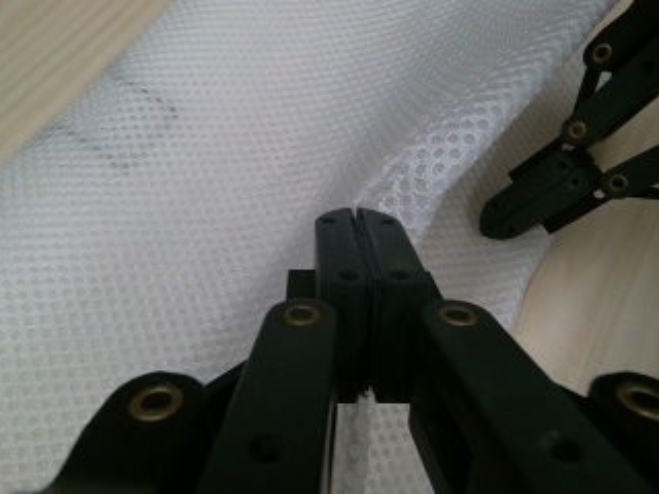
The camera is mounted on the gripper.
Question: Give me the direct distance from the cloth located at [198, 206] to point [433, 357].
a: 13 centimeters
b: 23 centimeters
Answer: a: 13 centimeters

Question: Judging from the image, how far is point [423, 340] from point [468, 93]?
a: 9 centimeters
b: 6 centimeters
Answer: a: 9 centimeters

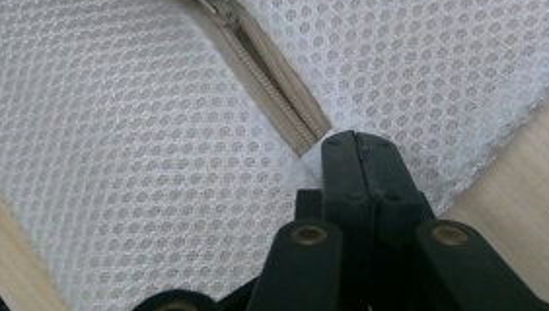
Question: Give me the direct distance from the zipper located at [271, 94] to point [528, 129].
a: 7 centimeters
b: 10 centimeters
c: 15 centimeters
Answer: a: 7 centimeters

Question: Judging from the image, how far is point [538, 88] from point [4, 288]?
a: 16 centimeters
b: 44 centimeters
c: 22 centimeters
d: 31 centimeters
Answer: a: 16 centimeters

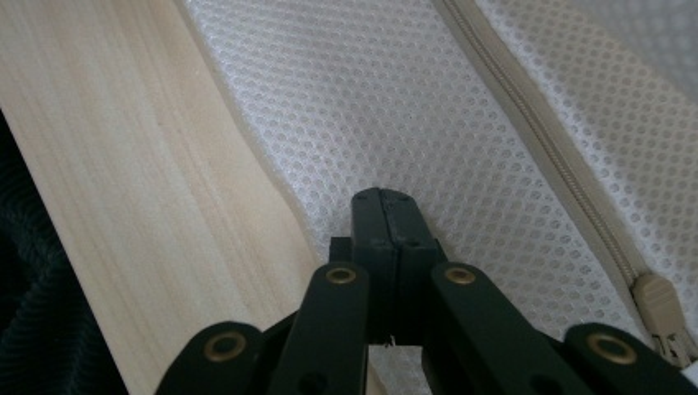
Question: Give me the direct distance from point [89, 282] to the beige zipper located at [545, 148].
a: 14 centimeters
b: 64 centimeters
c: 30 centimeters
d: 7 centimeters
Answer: a: 14 centimeters

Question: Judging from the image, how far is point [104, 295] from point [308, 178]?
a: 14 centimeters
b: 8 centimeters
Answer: b: 8 centimeters

